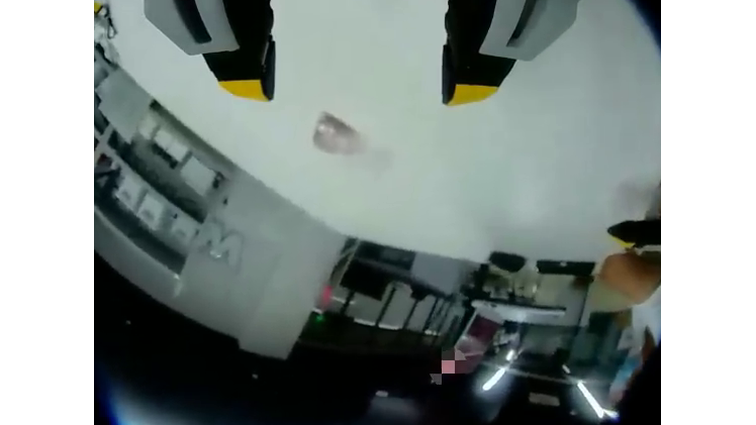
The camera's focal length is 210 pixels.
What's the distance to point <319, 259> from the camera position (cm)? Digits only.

280.2

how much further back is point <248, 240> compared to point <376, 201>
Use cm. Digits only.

184.2

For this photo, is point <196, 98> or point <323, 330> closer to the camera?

point <196, 98>

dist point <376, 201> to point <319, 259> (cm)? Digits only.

252.2

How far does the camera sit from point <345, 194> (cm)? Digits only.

54.2

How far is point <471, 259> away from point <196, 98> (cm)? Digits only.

92.0

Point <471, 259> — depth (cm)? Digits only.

60.9

